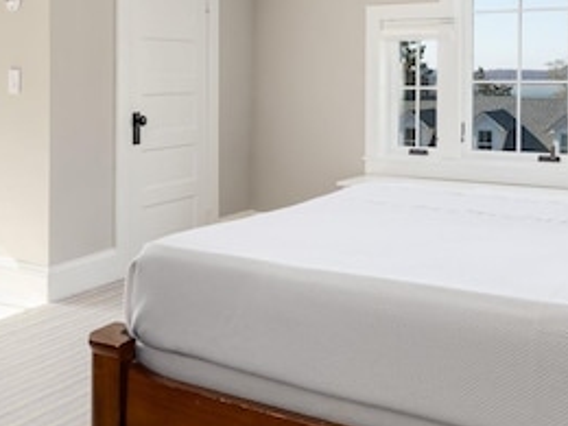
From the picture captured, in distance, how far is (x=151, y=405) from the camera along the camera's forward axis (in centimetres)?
209

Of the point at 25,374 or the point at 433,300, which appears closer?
the point at 433,300

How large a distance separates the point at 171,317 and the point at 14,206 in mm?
2595

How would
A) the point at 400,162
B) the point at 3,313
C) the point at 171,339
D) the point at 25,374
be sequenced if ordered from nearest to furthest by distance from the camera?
the point at 171,339, the point at 25,374, the point at 3,313, the point at 400,162

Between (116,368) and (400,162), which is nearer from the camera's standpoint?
(116,368)

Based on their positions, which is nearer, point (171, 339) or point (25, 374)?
point (171, 339)

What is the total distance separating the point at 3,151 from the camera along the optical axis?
434 centimetres

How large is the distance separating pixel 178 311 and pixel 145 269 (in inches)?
6.1

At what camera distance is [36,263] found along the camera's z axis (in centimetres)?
428

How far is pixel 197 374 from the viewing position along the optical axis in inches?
80.3

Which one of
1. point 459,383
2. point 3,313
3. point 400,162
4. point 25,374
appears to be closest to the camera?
point 459,383

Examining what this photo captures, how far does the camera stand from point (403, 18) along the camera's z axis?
4.76 meters

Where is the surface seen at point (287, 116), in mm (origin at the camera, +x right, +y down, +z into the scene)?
(25, -692, 5387)

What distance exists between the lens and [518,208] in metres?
2.78

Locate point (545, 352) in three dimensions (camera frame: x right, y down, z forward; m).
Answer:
(0.52, 0.27, 1.54)

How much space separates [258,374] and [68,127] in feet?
8.87

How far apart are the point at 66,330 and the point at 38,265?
1.94 feet

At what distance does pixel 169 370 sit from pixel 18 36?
2.78m

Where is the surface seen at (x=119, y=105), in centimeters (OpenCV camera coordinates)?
(-97, -64, 449)

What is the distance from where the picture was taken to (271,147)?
5.49 meters

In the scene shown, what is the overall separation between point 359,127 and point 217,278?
3223mm

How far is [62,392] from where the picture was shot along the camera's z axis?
314cm

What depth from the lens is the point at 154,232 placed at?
4.91 meters
